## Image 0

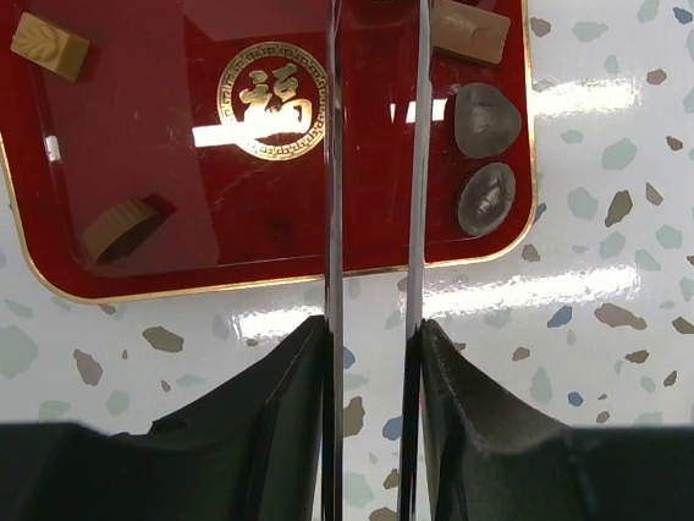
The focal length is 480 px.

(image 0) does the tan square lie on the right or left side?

right

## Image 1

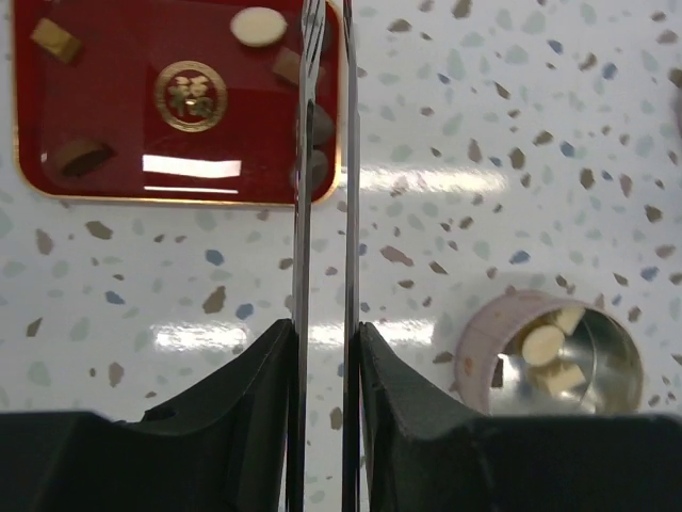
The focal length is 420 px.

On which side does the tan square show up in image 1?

left

